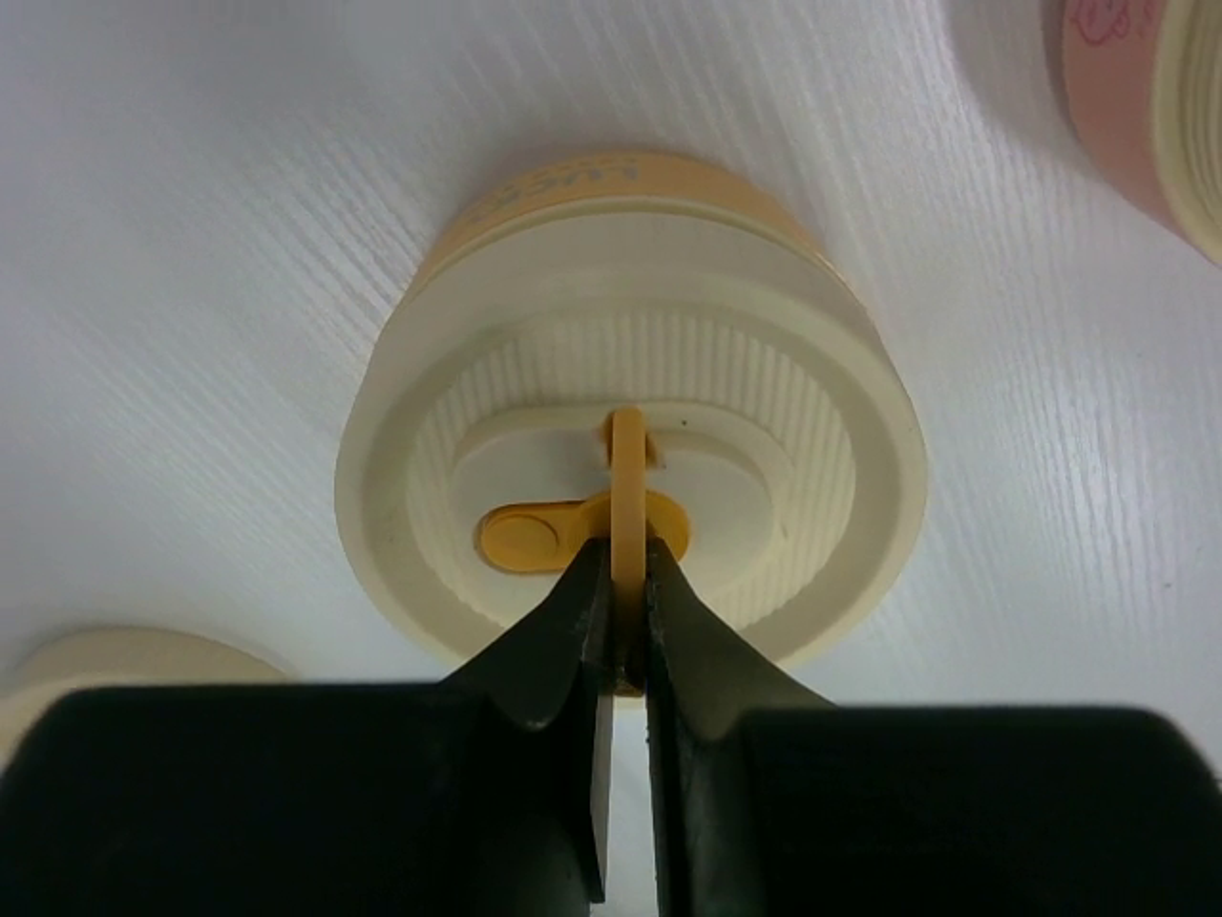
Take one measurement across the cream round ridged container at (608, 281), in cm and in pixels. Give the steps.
Actual size ≈ 9.8 cm
Edge pixels: (354, 405), (909, 405)
Size in pixels = 909 − 354 = 555 px
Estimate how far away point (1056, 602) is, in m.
0.26
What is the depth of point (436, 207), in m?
0.17
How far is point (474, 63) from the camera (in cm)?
15.2
